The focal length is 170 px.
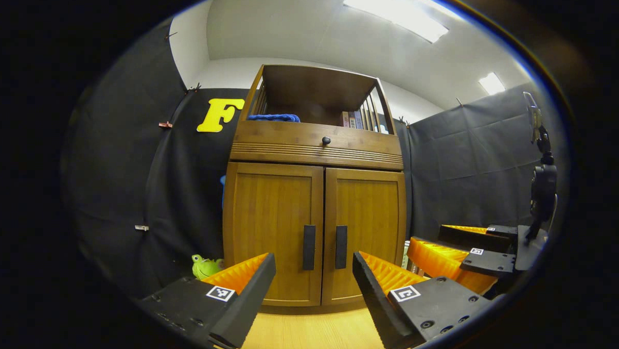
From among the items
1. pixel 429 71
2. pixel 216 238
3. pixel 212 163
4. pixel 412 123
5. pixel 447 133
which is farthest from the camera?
pixel 429 71

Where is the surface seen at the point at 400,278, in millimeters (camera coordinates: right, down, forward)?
(63, 82, 80)

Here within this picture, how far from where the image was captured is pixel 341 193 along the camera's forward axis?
18.85 inches

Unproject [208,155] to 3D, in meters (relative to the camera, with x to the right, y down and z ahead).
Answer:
(-0.603, -0.130, 0.847)

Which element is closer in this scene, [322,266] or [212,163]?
[322,266]

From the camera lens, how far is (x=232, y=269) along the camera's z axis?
0.335ft

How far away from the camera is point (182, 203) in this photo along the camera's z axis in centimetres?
73.3

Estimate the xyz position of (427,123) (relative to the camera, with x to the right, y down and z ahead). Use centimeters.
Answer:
(107.2, -52.7, 115.1)

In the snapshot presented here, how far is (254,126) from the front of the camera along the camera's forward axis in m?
0.50

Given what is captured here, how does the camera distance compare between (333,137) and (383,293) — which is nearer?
(383,293)

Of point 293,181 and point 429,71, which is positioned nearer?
point 293,181

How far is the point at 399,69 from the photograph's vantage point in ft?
5.44

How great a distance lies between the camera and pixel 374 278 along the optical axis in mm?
89

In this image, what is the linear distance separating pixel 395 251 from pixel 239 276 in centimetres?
53.8

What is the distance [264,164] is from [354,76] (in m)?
0.70

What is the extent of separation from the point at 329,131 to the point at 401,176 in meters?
0.30

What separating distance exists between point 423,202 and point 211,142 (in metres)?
1.62

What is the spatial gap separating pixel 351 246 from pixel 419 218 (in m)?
1.00

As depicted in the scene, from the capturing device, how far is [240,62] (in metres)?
1.59

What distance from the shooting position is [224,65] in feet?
4.97

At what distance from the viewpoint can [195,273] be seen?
38.8cm

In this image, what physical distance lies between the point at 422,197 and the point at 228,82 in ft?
7.73

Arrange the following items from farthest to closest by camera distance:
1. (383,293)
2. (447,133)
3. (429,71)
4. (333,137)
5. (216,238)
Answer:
(429,71)
(447,133)
(216,238)
(333,137)
(383,293)
